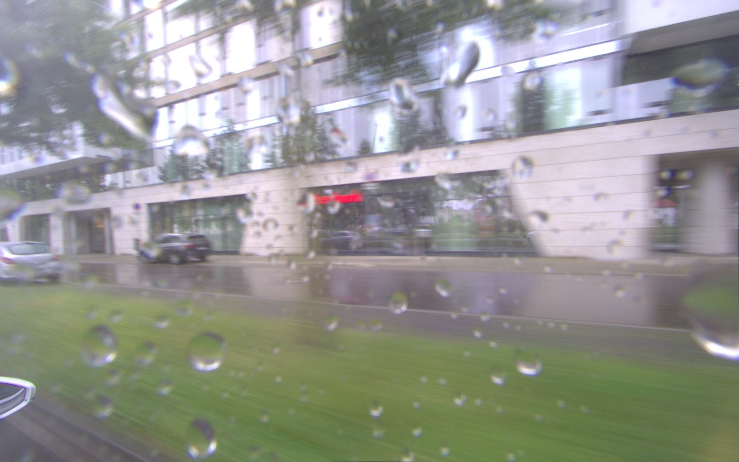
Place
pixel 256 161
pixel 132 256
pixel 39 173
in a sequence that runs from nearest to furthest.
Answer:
pixel 256 161
pixel 132 256
pixel 39 173

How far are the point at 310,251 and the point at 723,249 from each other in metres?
16.9

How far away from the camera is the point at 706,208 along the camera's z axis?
511 inches

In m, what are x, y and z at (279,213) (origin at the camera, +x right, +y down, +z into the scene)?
(-5.07, -1.31, 21.09)

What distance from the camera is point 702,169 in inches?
552

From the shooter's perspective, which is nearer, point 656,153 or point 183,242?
point 656,153

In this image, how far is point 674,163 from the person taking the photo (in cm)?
1441

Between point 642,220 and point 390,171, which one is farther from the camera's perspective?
point 390,171

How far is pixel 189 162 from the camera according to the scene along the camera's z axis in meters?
25.0

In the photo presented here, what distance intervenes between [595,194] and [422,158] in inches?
272

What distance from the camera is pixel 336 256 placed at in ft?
64.2

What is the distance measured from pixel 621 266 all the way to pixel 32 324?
45.4 feet

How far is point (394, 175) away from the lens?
57.8ft

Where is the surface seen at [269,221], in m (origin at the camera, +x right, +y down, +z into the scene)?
(-5.70, -0.92, 21.42)

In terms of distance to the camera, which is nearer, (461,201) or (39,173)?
(461,201)

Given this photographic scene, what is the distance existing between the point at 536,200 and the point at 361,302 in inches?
382

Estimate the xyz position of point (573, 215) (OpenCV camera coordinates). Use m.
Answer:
(7.64, -0.82, 14.15)

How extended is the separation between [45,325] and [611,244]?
1560cm

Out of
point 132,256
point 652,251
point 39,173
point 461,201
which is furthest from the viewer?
point 39,173

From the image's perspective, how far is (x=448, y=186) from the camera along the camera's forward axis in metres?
16.9

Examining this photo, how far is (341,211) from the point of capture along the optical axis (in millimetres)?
19821

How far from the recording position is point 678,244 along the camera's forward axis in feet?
47.9

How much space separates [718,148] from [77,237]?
43.0m
